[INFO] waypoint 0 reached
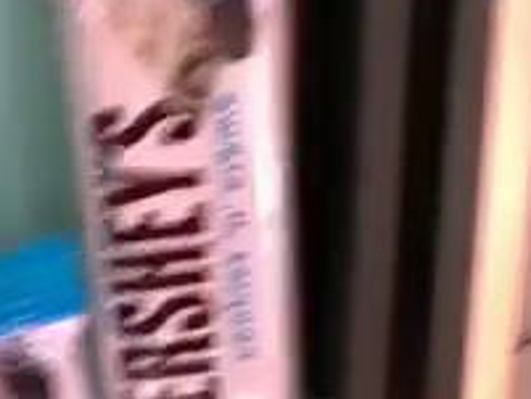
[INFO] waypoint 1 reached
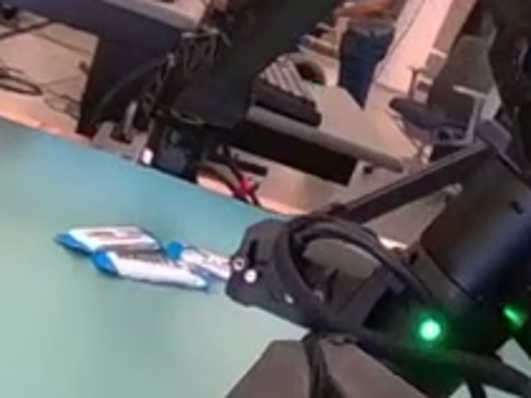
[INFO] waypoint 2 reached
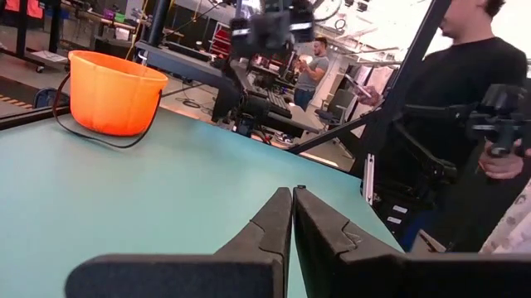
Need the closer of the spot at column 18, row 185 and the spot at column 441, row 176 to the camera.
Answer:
spot at column 18, row 185
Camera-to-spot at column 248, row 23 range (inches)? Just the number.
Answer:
22.7
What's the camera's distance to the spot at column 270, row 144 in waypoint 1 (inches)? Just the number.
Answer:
44.0
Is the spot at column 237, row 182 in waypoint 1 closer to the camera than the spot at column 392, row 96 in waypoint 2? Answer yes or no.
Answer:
No.
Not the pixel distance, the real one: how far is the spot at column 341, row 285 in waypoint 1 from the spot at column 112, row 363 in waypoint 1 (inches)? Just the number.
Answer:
7.5
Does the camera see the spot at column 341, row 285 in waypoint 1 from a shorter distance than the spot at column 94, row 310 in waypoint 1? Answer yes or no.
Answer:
Yes.
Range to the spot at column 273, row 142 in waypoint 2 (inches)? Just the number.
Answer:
35.4
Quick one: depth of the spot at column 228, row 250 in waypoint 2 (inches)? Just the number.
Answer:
2.2
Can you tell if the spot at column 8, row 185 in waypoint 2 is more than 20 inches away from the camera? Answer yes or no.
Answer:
No.
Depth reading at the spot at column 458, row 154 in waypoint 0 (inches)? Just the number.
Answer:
5.0
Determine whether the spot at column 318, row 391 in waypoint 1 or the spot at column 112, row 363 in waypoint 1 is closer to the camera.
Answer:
spot at column 318, row 391 in waypoint 1
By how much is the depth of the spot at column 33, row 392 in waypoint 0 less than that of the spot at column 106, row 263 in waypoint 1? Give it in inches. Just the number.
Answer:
19.7
